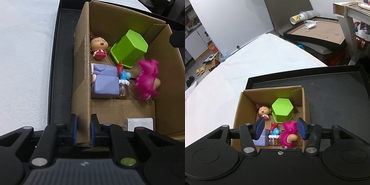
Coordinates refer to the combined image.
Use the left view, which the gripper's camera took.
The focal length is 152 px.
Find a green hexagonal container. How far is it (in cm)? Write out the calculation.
Pixel: (129, 48)
Edges: (118, 40), (138, 60)
Apparent size = √((138 − 118)² + (60 − 40)²) = 28 px
True size ≈ 4.5 cm
Distance from the camera = focal length × true size / apparent size = 152 × 4.5 / 28 = 24.4 cm
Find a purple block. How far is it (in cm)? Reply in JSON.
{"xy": [104, 80], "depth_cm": 19.8}
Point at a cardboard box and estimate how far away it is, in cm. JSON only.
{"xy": [175, 88], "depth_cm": 19.4}
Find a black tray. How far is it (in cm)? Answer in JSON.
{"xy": [61, 67], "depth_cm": 24.4}
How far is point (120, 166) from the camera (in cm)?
5.6
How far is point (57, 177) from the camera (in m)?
0.05
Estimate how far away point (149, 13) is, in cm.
32.0
